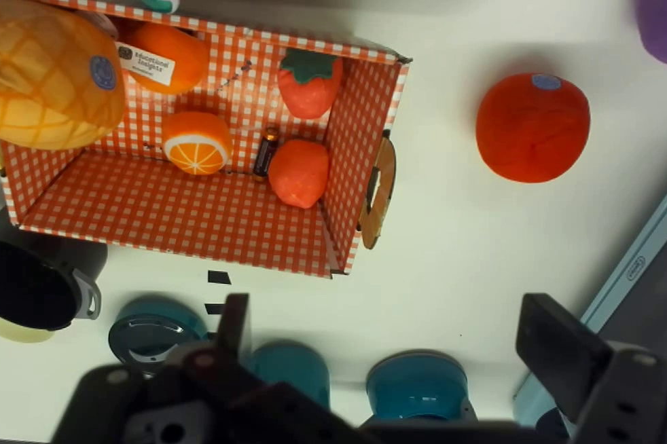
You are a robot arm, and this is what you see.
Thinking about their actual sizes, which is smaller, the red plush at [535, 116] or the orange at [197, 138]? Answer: orange
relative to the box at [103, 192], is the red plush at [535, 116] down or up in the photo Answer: up
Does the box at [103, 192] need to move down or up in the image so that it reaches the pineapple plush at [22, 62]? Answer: up
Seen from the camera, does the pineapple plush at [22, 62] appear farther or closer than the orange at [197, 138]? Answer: closer
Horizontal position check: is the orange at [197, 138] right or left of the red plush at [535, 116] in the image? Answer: left
